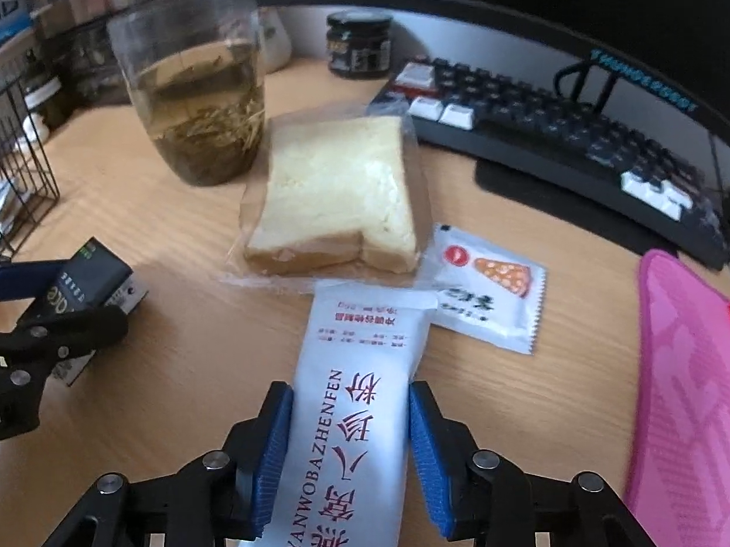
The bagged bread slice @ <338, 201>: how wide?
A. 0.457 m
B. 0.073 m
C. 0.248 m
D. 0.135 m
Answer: B
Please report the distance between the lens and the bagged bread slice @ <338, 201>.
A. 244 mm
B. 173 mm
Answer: B
